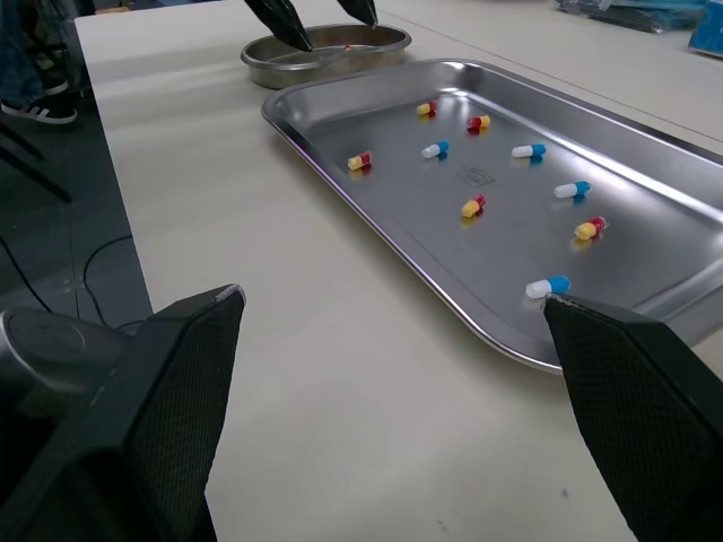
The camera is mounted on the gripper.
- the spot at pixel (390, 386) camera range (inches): 6.8
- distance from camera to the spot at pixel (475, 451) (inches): 5.9
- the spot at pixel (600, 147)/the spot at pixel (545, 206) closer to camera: spot at pixel (545, 206)
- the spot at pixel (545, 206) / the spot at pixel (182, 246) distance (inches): 8.4
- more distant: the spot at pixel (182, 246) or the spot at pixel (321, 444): spot at pixel (182, 246)
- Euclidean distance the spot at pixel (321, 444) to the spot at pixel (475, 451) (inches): 2.1
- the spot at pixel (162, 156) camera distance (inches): 12.9
